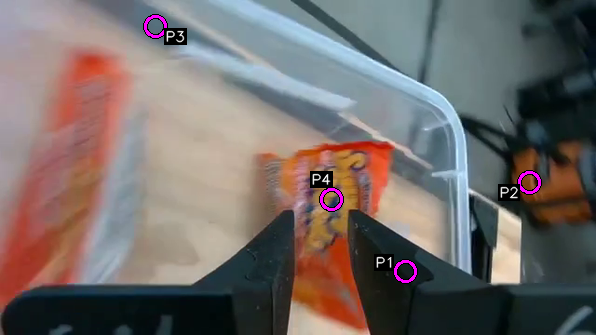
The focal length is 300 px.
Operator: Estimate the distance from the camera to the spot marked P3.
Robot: 269 millimetres.
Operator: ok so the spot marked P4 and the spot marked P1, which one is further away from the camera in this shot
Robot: The spot marked P4.
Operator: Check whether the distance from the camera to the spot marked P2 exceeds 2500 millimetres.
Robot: No.
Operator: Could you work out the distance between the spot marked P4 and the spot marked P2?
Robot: 2267 millimetres.
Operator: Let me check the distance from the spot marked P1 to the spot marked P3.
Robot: 295 millimetres.
